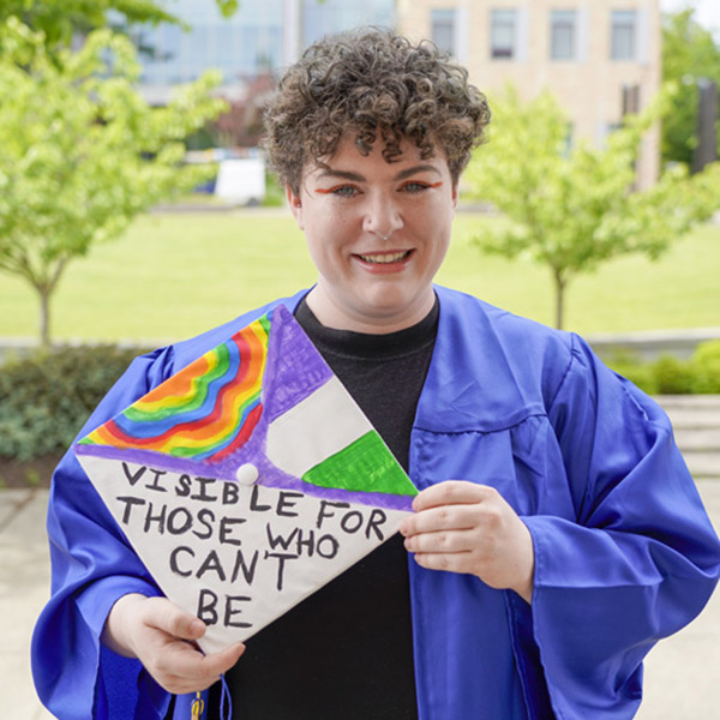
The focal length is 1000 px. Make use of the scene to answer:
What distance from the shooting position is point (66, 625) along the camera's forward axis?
5.41ft

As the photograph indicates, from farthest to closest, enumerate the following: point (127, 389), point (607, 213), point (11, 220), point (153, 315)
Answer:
point (153, 315), point (607, 213), point (11, 220), point (127, 389)

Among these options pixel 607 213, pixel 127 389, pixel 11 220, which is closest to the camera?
pixel 127 389

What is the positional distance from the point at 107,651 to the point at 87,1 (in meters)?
4.98

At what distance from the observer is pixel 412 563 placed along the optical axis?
1.52 m

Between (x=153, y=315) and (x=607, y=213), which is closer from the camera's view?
(x=607, y=213)

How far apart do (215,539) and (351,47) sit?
2.63 feet

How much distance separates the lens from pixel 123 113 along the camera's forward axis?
25.8 feet

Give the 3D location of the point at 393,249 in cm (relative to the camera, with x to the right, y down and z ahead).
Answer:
(5, -17, 154)

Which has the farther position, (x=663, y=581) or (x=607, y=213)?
(x=607, y=213)

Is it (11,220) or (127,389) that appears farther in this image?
(11,220)

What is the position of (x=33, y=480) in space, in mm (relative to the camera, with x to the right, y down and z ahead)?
(-2004, 739, 6121)

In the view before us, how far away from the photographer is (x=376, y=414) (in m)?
1.66

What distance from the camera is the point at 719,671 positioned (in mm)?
3916

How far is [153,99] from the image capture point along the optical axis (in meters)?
54.8

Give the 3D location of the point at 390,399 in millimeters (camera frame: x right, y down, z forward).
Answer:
(51, 65, 1669)

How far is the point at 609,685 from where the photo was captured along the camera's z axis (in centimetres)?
156

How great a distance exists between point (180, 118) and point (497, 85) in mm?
26746

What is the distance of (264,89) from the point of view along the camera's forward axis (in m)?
44.7

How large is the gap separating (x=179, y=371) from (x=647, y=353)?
906 cm

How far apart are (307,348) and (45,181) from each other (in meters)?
6.35

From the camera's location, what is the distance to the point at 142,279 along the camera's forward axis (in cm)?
1806

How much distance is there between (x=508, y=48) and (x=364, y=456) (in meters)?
34.5
